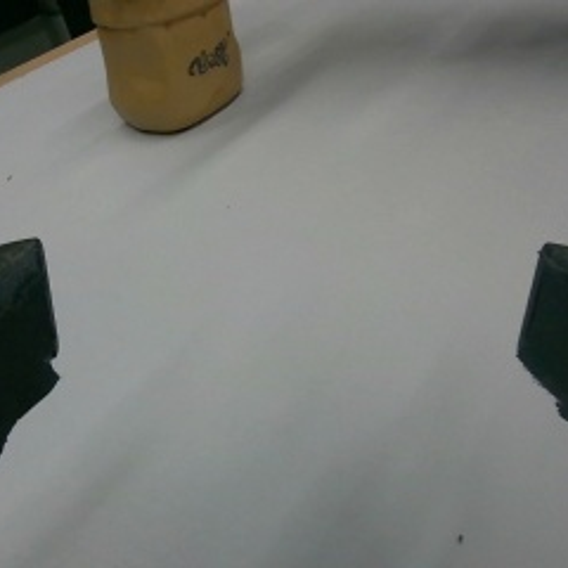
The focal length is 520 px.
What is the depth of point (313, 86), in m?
0.323
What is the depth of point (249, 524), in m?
0.135
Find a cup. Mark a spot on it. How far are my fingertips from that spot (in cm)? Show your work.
Where the fingertips would meet: at (296, 293), depth ≈ 11.2 cm
Cup: at (171, 60), depth ≈ 27.6 cm
Ahead = object depth - fingertip depth = 27.6 - 11.2 = 16.4 cm
Right of the fingertips ≈ -5.3 cm
Down from the fingertips ≈ -12.3 cm
Distance = √(ahead² + right² + down²) = √(16.4² + (-5.3)² + (-12.3)²) = 21.2 cm
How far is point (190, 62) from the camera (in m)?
0.282
